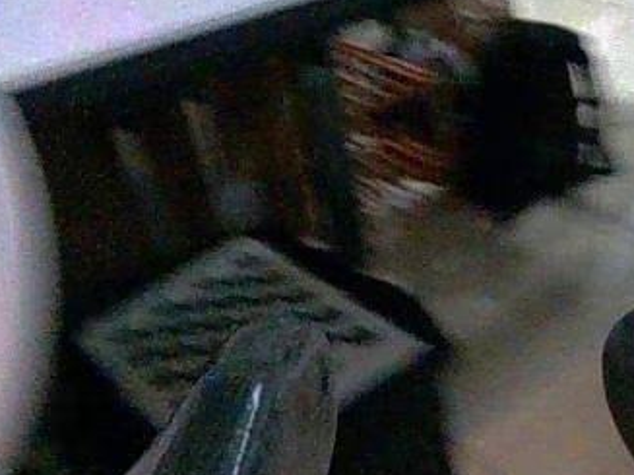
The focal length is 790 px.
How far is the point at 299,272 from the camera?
106.1 cm

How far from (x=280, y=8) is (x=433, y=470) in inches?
28.30

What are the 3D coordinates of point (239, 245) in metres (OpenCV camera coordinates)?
(-0.108, 0.012, 1.152)

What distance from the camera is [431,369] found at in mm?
907

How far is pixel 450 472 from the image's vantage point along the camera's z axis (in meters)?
0.992

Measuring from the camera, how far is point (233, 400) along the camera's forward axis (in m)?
0.075

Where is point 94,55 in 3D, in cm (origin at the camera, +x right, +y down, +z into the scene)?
(-9.7, -8.0, 36.9)

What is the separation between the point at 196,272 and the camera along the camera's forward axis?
1.114 meters

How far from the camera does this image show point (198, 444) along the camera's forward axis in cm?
7.0

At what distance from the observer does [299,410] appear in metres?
0.082

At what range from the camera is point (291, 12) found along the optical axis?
16.13 inches

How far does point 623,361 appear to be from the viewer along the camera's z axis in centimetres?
9.2

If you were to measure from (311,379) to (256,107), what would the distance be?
1082 mm

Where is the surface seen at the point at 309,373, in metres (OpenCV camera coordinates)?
(-0.001, 0.015, 0.089)
